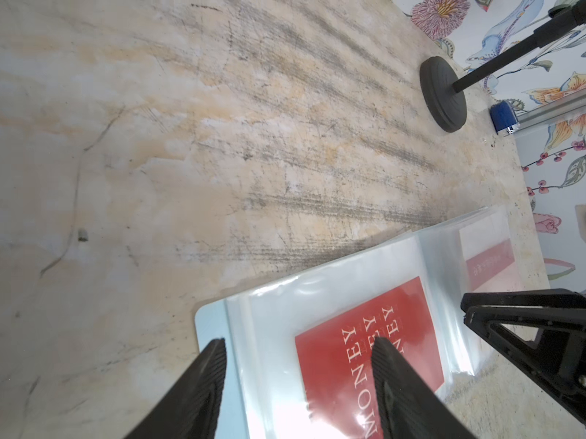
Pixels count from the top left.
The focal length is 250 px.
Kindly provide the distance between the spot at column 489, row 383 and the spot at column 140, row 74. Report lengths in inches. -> about 18.0 in
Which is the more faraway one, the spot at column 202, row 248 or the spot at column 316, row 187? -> the spot at column 316, row 187
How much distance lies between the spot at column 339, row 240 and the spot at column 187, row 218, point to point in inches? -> about 4.6 in
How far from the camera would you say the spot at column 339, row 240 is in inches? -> about 8.1 in
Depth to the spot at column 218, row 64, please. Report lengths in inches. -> about 6.8 in
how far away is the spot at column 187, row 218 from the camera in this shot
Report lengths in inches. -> about 5.6 in
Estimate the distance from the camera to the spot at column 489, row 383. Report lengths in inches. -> about 11.9 in
